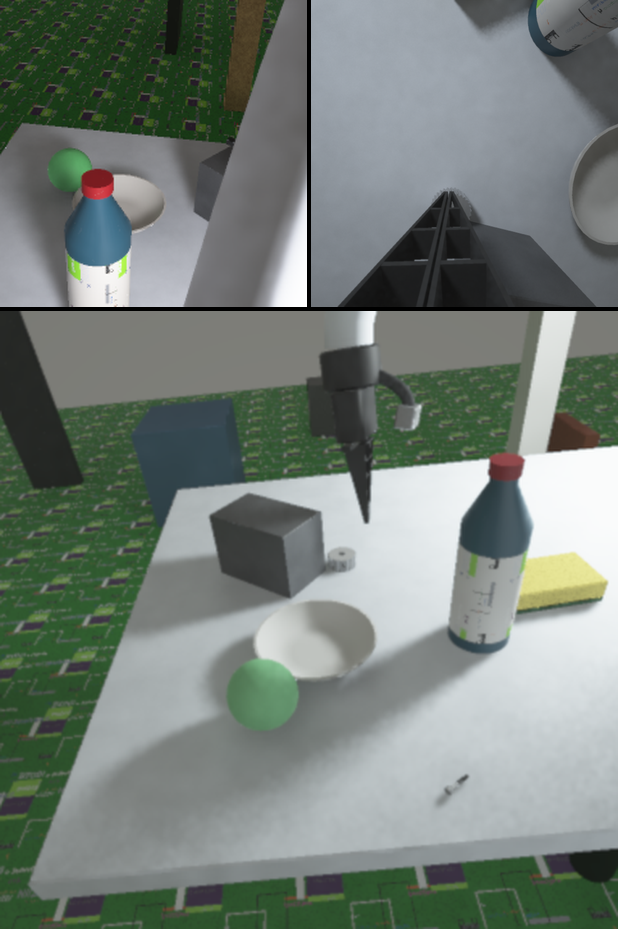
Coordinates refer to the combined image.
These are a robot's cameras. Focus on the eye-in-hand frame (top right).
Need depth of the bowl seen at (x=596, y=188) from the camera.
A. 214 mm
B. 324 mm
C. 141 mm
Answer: A. 214 mm
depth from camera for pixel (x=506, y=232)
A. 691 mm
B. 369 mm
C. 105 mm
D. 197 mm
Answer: D. 197 mm
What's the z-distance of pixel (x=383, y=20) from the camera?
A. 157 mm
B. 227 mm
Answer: A. 157 mm
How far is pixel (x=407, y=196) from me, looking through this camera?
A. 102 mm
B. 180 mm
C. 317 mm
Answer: B. 180 mm
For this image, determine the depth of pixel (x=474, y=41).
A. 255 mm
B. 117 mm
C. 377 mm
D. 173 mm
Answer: D. 173 mm
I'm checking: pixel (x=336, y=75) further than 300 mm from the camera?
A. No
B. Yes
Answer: A. No
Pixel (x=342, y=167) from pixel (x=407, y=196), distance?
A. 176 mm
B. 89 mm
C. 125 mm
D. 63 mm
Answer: D. 63 mm
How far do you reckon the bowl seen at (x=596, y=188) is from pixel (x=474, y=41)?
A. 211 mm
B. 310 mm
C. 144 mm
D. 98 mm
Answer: A. 211 mm
